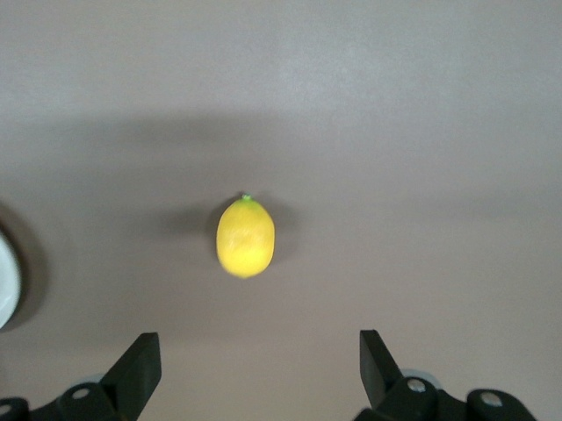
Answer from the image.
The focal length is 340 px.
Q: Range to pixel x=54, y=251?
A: 0.382 m.
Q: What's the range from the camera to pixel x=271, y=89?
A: 0.348 m.
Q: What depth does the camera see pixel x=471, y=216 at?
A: 0.402 m.
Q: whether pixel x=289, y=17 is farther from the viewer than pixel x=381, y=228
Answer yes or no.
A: No.
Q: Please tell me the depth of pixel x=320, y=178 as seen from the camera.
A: 0.378 m.
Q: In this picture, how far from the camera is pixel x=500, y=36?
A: 0.347 m.
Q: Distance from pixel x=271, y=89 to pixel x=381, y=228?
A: 0.199 m.
